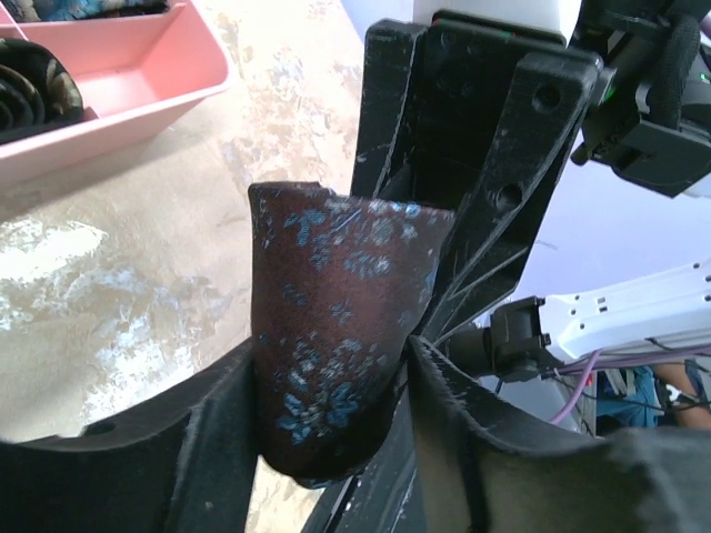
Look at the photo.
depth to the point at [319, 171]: 0.493 meters.
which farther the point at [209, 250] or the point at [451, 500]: The point at [209, 250].
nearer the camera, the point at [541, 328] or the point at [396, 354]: The point at [396, 354].
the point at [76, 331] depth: 0.262 meters.
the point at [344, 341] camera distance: 0.106 meters.
